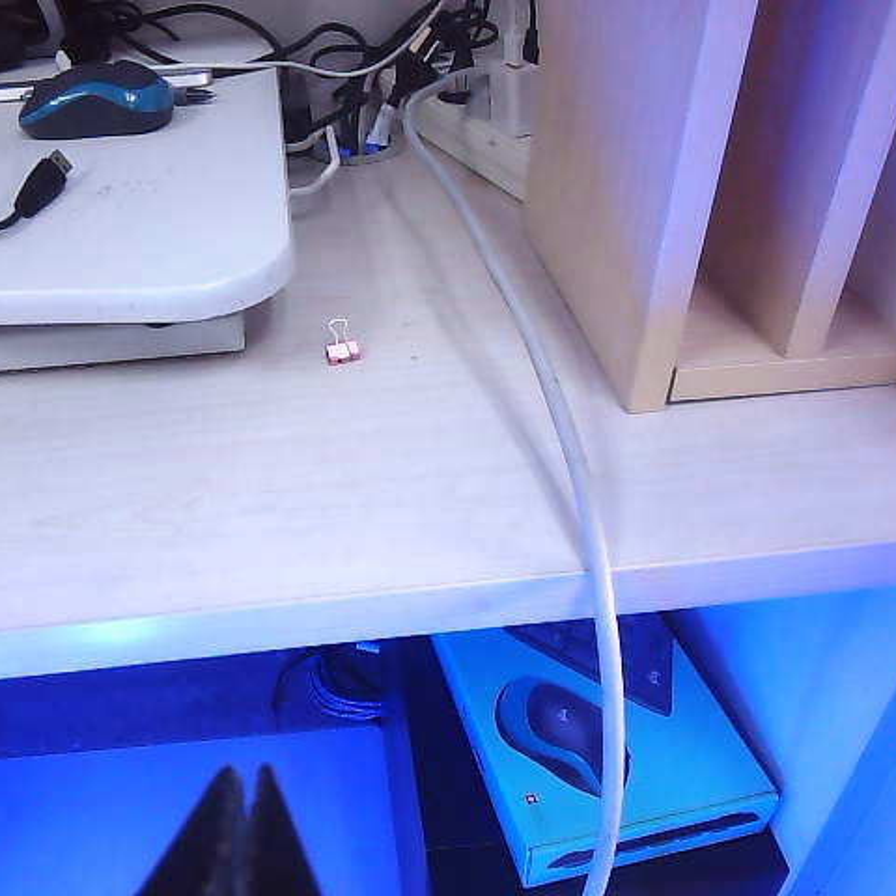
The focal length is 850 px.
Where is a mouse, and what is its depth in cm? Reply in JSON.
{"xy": [99, 98], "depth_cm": 51.1}
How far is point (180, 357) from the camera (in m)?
0.429
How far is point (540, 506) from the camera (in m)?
0.329
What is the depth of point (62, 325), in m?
0.394
